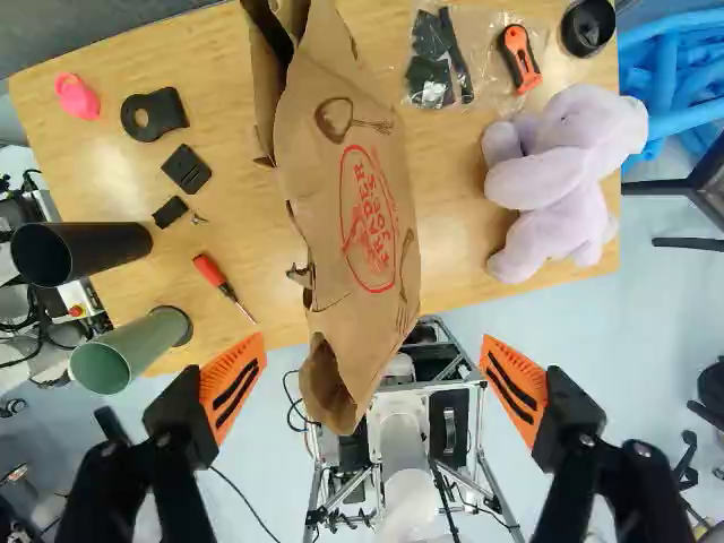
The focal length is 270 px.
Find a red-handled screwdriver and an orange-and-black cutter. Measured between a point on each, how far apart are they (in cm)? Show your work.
Red-handled screwdriver: pixel (216, 275), depth ≈ 51.2 cm
Orange-and-black cutter: pixel (520, 59), depth ≈ 44.6 cm
Difference across the image ≈ 65.6 cm
Depth difference = 51.2 - 44.6 = 6.6 cm
Total distance = sqrt(difference across the image^2 + depth difference^2) = sqrt(65.6^2 + 6.6^2) = 65.9 cm
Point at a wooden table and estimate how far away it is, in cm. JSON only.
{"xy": [243, 289], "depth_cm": 54.2}
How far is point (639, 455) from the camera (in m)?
0.096
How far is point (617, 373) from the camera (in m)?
1.475
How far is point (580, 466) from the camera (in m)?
0.094
